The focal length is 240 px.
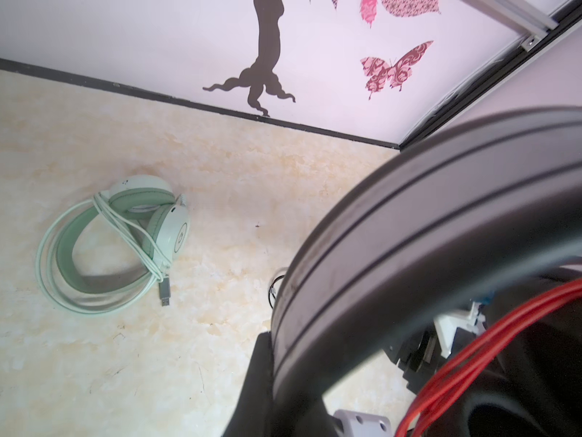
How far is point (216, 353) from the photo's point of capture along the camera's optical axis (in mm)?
430

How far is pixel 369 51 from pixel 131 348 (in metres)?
0.766

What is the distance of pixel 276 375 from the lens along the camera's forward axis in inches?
2.77

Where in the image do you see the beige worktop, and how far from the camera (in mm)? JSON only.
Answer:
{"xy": [301, 197], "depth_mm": 635}

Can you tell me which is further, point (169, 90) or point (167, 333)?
point (169, 90)

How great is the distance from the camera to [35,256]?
36.3cm

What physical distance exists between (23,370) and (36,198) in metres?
0.245

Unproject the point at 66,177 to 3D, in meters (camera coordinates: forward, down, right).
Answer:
(0.418, -0.069, -0.411)

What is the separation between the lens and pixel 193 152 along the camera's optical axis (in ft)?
1.797

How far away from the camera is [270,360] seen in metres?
0.077

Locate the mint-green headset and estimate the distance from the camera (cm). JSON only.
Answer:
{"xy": [170, 230], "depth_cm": 37.6}

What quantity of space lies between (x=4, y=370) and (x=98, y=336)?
10.4 cm

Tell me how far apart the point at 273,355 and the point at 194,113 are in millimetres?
628

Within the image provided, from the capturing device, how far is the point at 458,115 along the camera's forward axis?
79.5 centimetres

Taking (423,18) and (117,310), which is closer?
(117,310)

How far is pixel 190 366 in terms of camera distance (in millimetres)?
408

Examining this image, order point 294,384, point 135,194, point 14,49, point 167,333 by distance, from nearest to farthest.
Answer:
point 294,384 < point 135,194 < point 167,333 < point 14,49

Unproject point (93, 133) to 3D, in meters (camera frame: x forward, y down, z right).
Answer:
(0.465, -0.162, -0.403)

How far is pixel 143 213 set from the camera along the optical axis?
0.391 m
